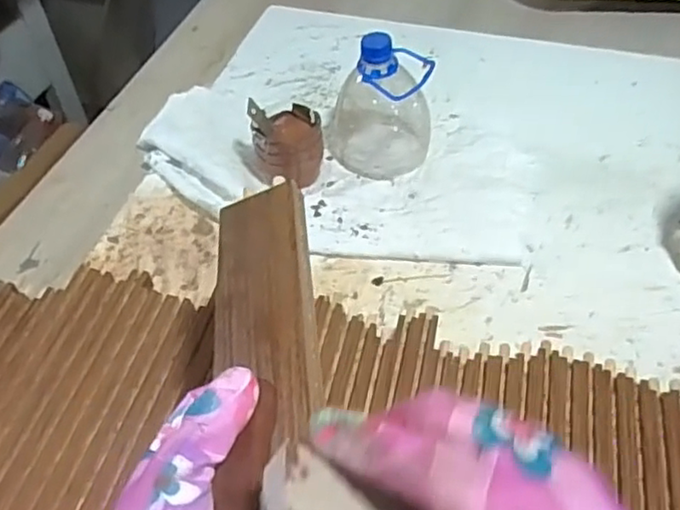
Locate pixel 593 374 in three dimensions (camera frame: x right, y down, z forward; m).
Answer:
(0.183, 0.087, 0.474)

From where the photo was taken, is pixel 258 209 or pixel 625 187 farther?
pixel 625 187

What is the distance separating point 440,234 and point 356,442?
1.343ft

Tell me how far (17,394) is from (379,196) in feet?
1.213

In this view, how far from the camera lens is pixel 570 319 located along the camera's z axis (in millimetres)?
565

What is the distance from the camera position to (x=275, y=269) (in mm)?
346

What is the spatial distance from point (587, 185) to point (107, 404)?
49.9cm

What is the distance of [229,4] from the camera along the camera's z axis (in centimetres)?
95.1

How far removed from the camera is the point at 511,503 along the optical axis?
20.2 cm

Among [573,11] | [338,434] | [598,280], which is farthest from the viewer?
[573,11]

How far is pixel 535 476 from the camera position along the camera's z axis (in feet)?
0.688

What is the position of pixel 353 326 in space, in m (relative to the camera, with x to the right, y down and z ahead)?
(0.010, 0.055, 0.508)

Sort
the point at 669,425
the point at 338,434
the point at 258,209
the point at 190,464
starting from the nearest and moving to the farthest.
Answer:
the point at 338,434 → the point at 190,464 → the point at 258,209 → the point at 669,425

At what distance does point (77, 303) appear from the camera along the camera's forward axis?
1.735 feet

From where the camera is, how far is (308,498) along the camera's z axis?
22.4 cm

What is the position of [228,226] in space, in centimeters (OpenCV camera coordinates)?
(-6.6, -1.7, 38.9)

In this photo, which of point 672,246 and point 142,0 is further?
point 142,0

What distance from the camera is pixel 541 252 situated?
0.610 meters

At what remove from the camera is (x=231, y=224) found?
1.275ft

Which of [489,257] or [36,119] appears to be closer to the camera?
[489,257]

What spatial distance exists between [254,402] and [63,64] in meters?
1.807

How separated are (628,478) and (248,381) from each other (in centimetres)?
27.6

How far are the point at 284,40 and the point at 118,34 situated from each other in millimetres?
1025
